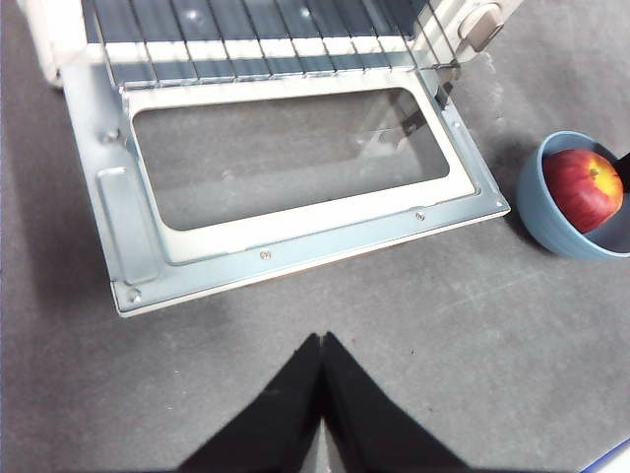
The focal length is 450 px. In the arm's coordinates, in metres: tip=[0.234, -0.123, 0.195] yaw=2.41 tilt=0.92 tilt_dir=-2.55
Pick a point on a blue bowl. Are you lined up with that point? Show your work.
Blue bowl: pixel (543, 219)
Going straight down, the gripper lands at: (236, 427)
Offset right in the image ≈ 0.232 m
Offset up in the image ≈ 0.160 m
Image right, in the arm's axes = (cos(yaw), sin(yaw)) = (cos(2.41), sin(2.41)) = (-0.744, 0.668)
Image up, in the arm's axes = (-sin(yaw), cos(yaw)) = (-0.668, -0.744)
Move = offset right × image right + offset up × image up = 0.232 × (-0.744, 0.668) + 0.160 × (-0.668, -0.744) = (-0.279, 0.036) m
Goal = tip + move = (0.234, -0.123) + (-0.279, 0.036) = (-0.045, -0.087) m
Distance to move = √((-0.279)² + 0.036²) = 0.281 m
Lined up (within 0.02 m)? 0.281 ≥ 0.02, so no
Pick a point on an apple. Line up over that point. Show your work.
Apple: pixel (585, 186)
Going straight down, the gripper lands at: (236, 427)
Offset right in the image ≈ 0.261 m
Offset up in the image ≈ 0.183 m
Image right, in the arm's axes = (cos(yaw), sin(yaw)) = (cos(2.41), sin(2.41)) = (-0.744, 0.668)
Image up, in the arm's axes = (-sin(yaw), cos(yaw)) = (-0.668, -0.744)
Move = offset right × image right + offset up × image up = 0.261 × (-0.744, 0.668) + 0.183 × (-0.668, -0.744) = (-0.316, 0.038) m
Goal = tip + move = (0.234, -0.123) + (-0.316, 0.038) = (-0.082, -0.085) m
Distance to move = √((-0.316)² + 0.038²) = 0.318 m
Lined up to begin with (within 0.02 m)? 0.318 ≥ 0.02, so no
